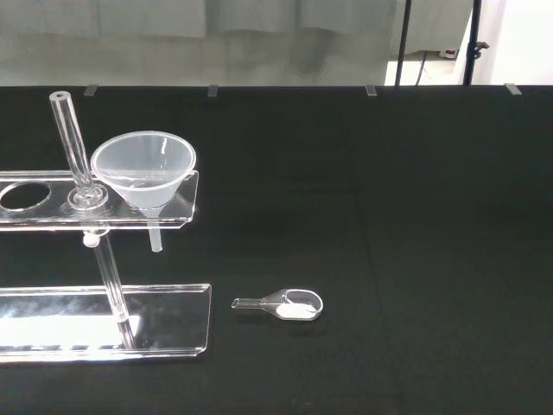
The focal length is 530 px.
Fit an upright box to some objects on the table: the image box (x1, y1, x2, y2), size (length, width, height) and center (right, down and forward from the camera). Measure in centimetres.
- clear glass scoop: [232, 289, 323, 321], [10.3, 2.9, 1.7], [0.2, 11.5, 61.5] cm

